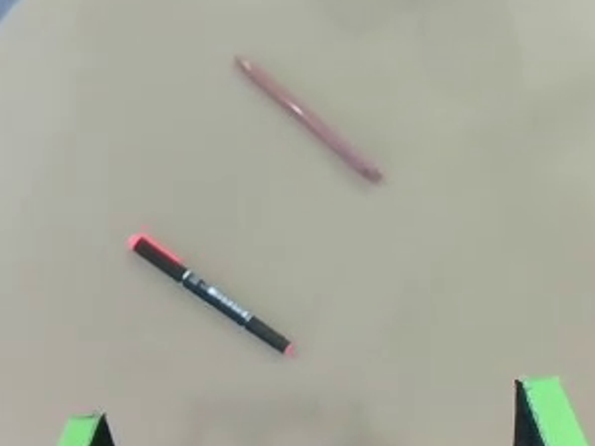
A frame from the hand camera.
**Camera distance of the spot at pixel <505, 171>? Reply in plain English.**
The distance from the camera to the spot at pixel <505, 171> is 516 mm.

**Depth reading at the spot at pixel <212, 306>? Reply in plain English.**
The camera depth at the spot at pixel <212, 306> is 497 mm.

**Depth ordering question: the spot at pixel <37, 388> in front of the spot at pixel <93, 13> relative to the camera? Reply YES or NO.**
YES.

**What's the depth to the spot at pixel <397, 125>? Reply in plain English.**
From the viewpoint of this photo, the spot at pixel <397, 125> is 528 mm away.

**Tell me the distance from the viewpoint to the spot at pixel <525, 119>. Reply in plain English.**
Judging by eye, the spot at pixel <525, 119> is 526 mm from the camera.

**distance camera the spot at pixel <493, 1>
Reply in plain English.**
In this image, the depth of the spot at pixel <493, 1> is roughly 553 mm.

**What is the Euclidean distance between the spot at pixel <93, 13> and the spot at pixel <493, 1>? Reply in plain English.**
Going straight from the spot at pixel <93, 13> to the spot at pixel <493, 1> covers 324 mm.

